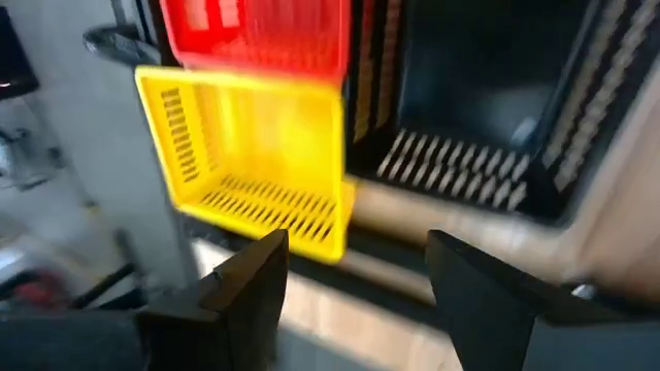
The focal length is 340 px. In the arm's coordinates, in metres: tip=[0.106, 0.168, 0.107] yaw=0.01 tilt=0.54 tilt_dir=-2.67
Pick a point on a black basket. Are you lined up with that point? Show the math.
Black basket: pixel (493, 86)
Spot straight below the gripper: (445, 122)
Error right in the image ≈ 0.021 m
Error up in the image ≈ 0.024 m
Image right, in the arm's axes = (cos(yaw), sin(yaw)) = (cos(0.01), sin(0.01)) = (1.000, 0.010)
Image up, in the arm's axes = (-sin(yaw), cos(yaw)) = (-0.010, 1.000)
Move = error right * image right + error up * image up = 0.021 * (1.000, 0.010) + 0.024 * (-0.010, 1.000) = (0.021, 0.024) m
Target = tip + move = (0.106, 0.168) + (0.021, 0.024) = (0.127, 0.192) m
Length of the move = sqrt(0.021^2 + 0.024^2) = 0.032 m
Lined up (within 0.02 m)? 0.032 >= 0.02, so no
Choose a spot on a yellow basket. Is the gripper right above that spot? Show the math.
Yellow basket: pixel (249, 130)
Spot straight below the gripper: (445, 122)
Error right in the image ≈ -0.157 m
Error up in the image ≈ -0.036 m
Image right, in the arm's axes = (cos(yaw), sin(yaw)) = (cos(0.01), sin(0.01)) = (1.000, 0.010)
Image up, in the arm's axes = (-sin(yaw), cos(yaw)) = (-0.010, 1.000)
Move = error right * image right + error up * image up = -0.157 * (1.000, 0.010) + (-0.036) * (-0.010, 1.000) = (-0.157, -0.038) m
Target = tip + move = (0.106, 0.168) + (-0.157, -0.038) = (-0.051, 0.130) m
Length of the move = sqrt((-0.157)^2 + (-0.038)^2) = 0.162 m
Lined up (within 0.02 m)? 0.162 >= 0.02, so no
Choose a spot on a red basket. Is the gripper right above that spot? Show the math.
Red basket: pixel (228, 37)
Spot straight below the gripper: (445, 122)
Error right in the image ≈ -0.158 m
Error up in the image ≈ 0.037 m
Image right, in the arm's axes = (cos(yaw), sin(yaw)) = (cos(0.01), sin(0.01)) = (1.000, 0.010)
Image up, in the arm's axes = (-sin(yaw), cos(yaw)) = (-0.010, 1.000)
Move = error right * image right + error up * image up = -0.158 * (1.000, 0.010) + 0.037 * (-0.010, 1.000) = (-0.158, 0.035) m
Target = tip + move = (0.106, 0.168) + (-0.158, 0.035) = (-0.052, 0.203) m
Length of the move = sqrt((-0.158)^2 + 0.035^2) = 0.162 m
Lined up (within 0.02 m)? 0.162 >= 0.02, so no
